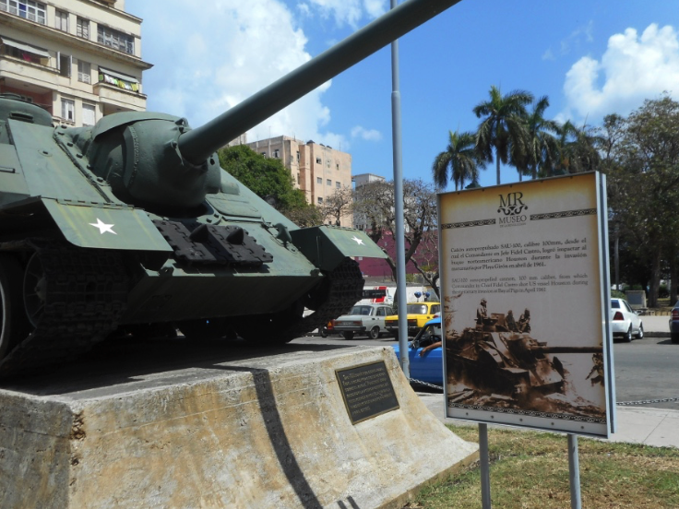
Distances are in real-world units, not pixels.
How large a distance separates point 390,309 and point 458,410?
67.0ft

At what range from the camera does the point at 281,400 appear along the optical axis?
5.14m

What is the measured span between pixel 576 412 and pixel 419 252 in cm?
3352

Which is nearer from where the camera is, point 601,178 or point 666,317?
point 601,178

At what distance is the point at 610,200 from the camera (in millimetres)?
36568

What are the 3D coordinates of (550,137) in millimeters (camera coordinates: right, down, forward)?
(12685, -7022, 40829)

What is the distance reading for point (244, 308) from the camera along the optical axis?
6.64 meters

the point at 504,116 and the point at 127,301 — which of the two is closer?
the point at 127,301

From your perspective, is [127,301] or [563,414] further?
[127,301]

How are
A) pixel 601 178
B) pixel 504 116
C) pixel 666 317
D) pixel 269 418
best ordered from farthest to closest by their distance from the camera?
pixel 504 116
pixel 666 317
pixel 269 418
pixel 601 178

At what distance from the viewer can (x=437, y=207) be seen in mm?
4024

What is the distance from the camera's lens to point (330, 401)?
5.52 m

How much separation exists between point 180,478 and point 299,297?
3161mm

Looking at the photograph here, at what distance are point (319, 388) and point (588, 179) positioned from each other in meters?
2.93

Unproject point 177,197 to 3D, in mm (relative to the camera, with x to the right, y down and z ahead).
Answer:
(-1476, -517, 6208)

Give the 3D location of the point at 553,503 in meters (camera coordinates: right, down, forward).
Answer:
(1.46, 1.70, 4.63)

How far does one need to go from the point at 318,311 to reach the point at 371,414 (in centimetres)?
175

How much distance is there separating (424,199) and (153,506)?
28946 mm

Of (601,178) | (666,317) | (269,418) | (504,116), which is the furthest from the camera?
(504,116)

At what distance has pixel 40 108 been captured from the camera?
684 centimetres

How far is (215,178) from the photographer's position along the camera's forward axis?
6590mm

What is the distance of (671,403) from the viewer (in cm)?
900

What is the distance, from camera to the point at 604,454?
5.94 metres
